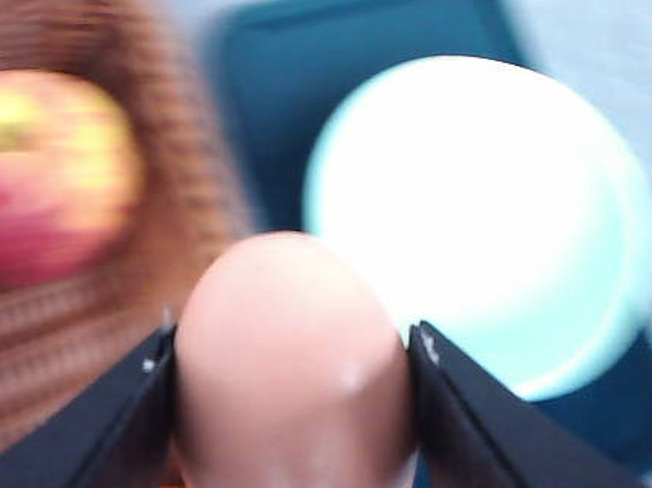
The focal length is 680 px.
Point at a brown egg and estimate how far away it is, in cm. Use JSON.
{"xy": [296, 433], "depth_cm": 10.5}
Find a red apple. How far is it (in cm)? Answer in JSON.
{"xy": [15, 167], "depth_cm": 21.4}
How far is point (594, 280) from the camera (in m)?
0.297
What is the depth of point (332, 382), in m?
0.107
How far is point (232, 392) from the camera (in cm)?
10.8
